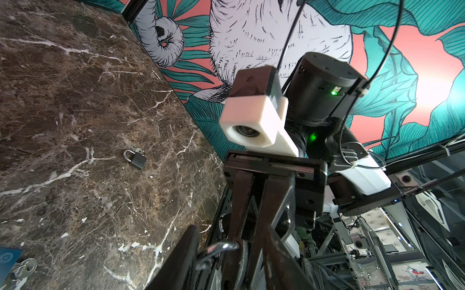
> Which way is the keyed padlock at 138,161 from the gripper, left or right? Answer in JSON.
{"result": "left"}
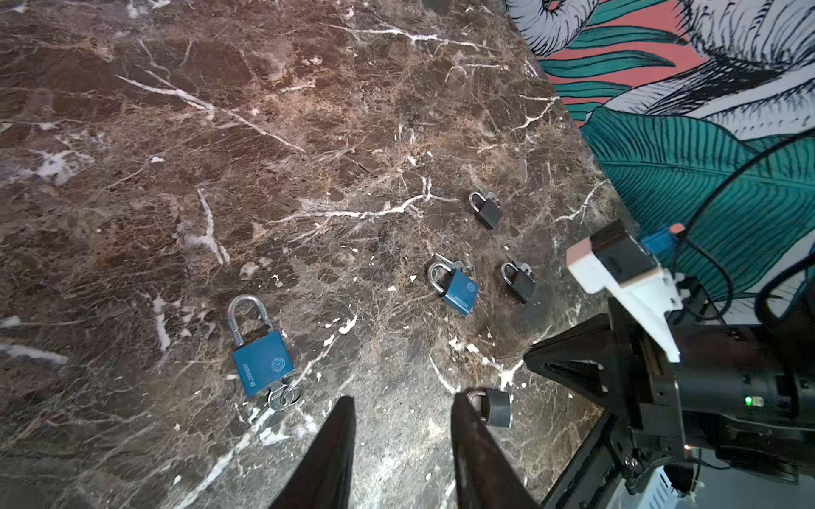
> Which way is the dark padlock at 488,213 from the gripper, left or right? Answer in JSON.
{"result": "right"}
